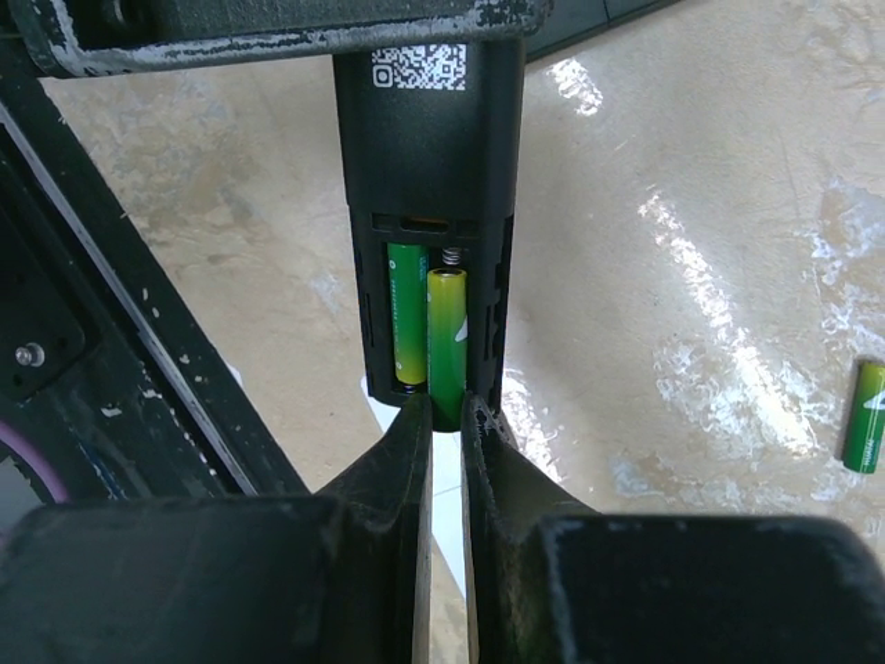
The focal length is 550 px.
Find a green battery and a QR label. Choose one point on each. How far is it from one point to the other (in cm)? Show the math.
Green battery: at (447, 282), depth ≈ 12.7 cm
QR label: at (407, 68), depth ≈ 10.5 cm
Offset in the image plane ≈ 4.0 cm
Depth offset = 12.7 - 10.5 = 2.2 cm
Total distance = √(offset in the image plane² + depth offset²) = √(4.0² + 2.2²) = 4.6 cm
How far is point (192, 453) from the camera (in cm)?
28.6
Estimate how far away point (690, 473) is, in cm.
23.2
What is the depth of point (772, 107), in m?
0.202
